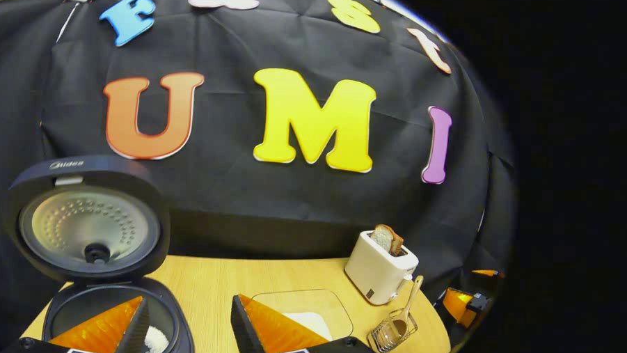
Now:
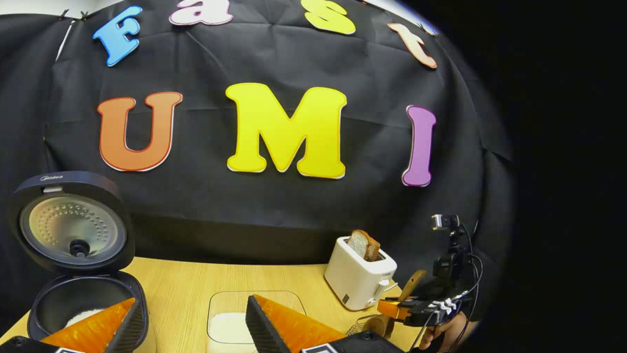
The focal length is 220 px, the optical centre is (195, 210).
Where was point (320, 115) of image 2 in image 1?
[351, 108]
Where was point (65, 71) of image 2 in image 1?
[66, 52]
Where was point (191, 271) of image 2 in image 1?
[211, 269]
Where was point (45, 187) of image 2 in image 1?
[58, 178]
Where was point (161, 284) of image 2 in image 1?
[179, 282]
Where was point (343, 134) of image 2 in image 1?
[371, 128]
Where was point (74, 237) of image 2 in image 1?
[90, 240]
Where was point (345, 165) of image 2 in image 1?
[372, 159]
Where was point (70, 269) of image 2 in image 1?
[83, 277]
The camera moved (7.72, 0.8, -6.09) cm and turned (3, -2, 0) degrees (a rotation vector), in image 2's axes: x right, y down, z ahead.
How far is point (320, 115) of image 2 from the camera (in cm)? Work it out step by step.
Same point in image 1: (351, 108)
Lens distortion: too large to triangulate
Estimated depth ~ 45.1 cm
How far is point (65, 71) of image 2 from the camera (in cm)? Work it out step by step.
Same point in image 1: (66, 52)
Lens distortion: too large to triangulate
Estimated depth ~ 60.7 cm
